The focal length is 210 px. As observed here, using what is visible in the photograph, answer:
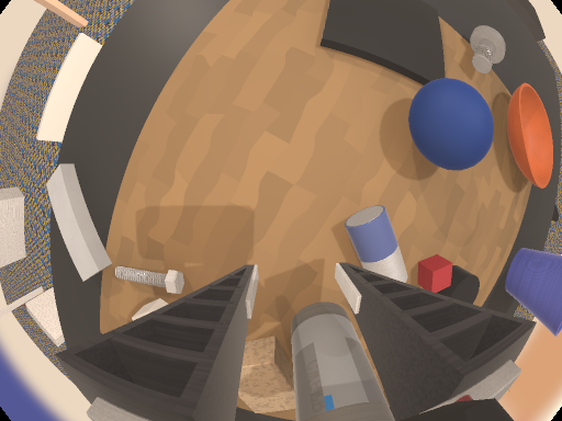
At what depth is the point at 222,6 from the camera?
0.345 ft

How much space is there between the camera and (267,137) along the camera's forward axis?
122 millimetres

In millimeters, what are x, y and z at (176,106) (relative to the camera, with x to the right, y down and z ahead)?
(-70, -69, 118)

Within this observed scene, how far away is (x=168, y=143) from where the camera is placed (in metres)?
0.12

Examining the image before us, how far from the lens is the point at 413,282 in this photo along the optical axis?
0.14 meters

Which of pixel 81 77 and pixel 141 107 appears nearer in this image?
pixel 141 107

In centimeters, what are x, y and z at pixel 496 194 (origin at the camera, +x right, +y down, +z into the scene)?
(20.3, -1.5, 12.6)

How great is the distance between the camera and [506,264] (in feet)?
0.46

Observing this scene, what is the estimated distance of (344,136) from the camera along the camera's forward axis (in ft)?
0.40

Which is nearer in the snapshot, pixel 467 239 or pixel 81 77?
pixel 467 239

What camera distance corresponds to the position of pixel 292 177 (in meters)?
0.13

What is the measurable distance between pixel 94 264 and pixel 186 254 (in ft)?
0.27

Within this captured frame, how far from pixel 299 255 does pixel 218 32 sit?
0.547 feet

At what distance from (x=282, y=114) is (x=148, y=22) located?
6.04 inches

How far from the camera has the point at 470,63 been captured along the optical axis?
0.352ft

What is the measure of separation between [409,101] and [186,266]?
0.642 feet
